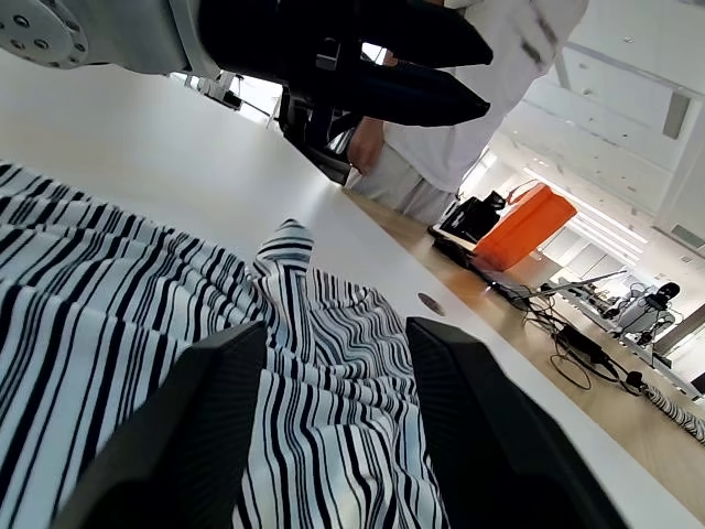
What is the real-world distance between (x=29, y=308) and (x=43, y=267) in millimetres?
34

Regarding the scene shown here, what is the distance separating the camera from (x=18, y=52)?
160 mm

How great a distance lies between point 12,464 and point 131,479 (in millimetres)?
102

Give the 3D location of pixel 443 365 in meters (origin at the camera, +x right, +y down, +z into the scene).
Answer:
(0.021, 0.018, 0.076)

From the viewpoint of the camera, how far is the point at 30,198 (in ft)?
0.64

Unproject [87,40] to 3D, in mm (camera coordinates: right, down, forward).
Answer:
(-125, -119, 157)

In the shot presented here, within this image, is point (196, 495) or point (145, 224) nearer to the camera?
point (196, 495)

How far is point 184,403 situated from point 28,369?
0.12 m

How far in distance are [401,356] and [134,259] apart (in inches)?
8.10

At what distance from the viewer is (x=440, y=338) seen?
8.1 cm

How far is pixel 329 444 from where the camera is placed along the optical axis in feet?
0.56

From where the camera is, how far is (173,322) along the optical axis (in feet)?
0.59

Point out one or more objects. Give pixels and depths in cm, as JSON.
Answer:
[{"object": "striped cloth", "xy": [121, 277], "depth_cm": 18.6}]

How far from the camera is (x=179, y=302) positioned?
19.2 centimetres

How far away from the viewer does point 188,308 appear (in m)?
0.19

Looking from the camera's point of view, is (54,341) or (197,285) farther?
(197,285)

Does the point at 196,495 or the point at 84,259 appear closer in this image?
the point at 196,495

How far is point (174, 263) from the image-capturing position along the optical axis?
21.6cm
